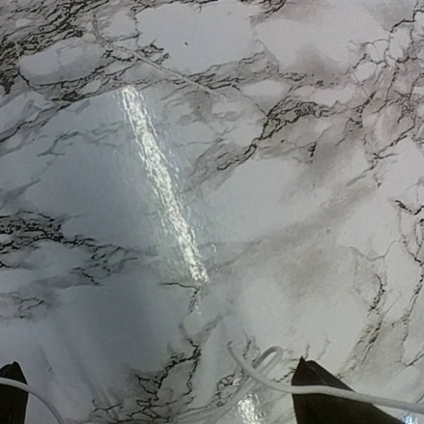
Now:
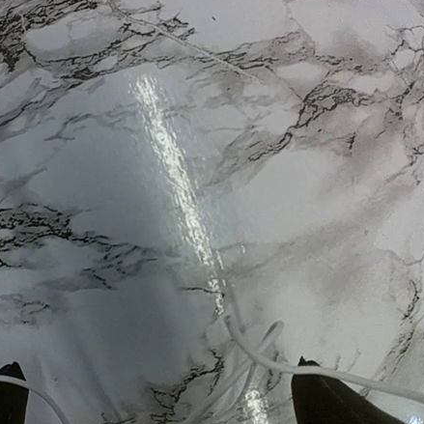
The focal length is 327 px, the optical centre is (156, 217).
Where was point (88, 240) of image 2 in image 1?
[77, 243]
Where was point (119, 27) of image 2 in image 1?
[102, 54]
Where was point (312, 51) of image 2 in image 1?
[276, 70]
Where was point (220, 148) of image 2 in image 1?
[191, 160]
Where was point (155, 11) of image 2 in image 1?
[134, 38]
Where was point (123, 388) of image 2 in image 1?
[110, 376]
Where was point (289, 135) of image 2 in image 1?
[253, 146]
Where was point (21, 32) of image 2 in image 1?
[16, 58]
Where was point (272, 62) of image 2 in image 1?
[239, 81]
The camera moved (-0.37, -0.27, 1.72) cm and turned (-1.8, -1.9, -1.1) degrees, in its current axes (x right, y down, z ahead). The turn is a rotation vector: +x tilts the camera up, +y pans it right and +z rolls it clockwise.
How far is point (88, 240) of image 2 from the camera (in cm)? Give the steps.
Match in image 1: (77, 243)
Lens distortion: small
Corrected for the turn = (77, 243) rotated by (1.8, 1.9, 1.1) degrees = (88, 231)
Shift in y = 231 − 240 = -9 px, too small to triangulate
Depth by eye ≈ 11.6 cm
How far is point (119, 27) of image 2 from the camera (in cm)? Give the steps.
Match in image 1: (102, 54)
Lens distortion: too large to triangulate
Depth by eye ≈ 11.5 cm
